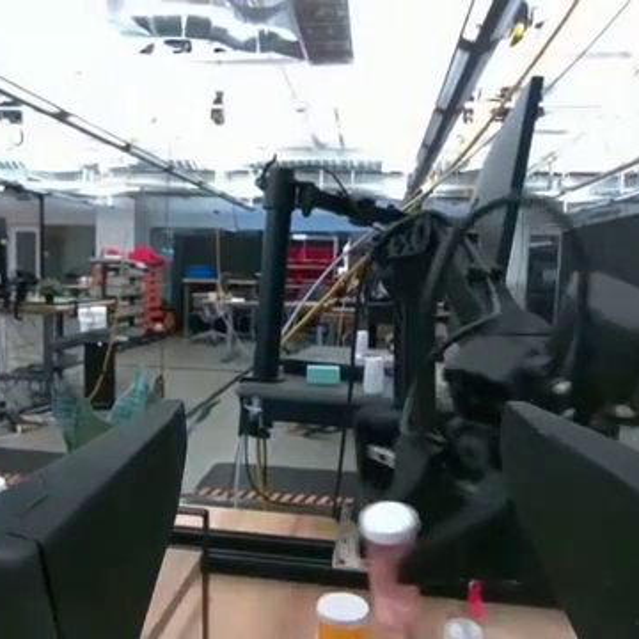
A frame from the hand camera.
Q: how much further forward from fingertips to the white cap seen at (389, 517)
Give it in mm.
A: Roughly 140 mm
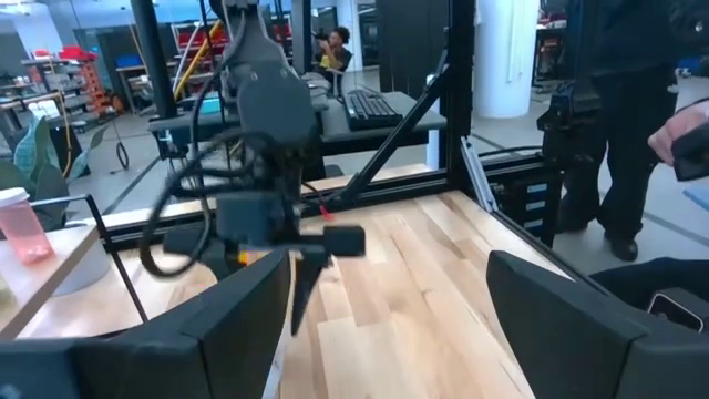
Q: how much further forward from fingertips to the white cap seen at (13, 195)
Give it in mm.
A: Roughly 177 mm
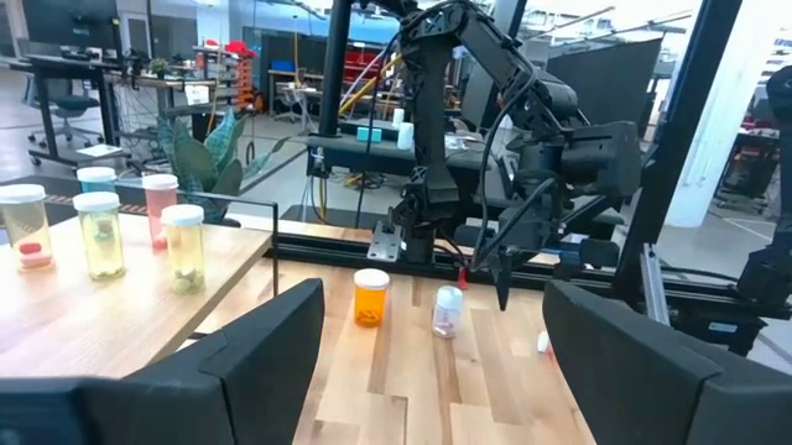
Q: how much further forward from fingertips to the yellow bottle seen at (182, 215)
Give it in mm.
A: Roughly 165 mm
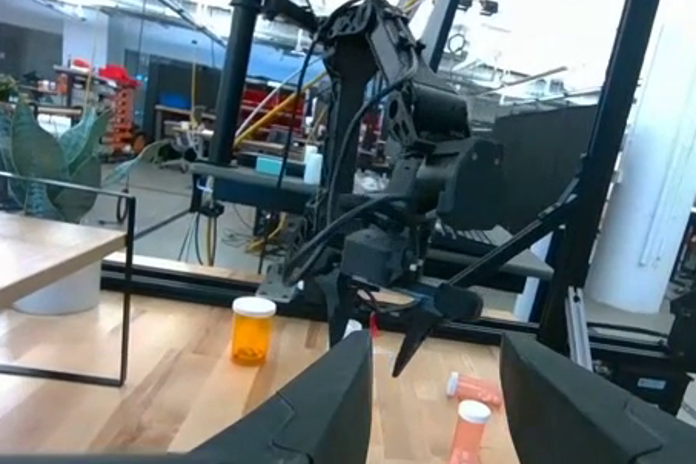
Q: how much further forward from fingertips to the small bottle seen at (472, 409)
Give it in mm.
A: Roughly 253 mm
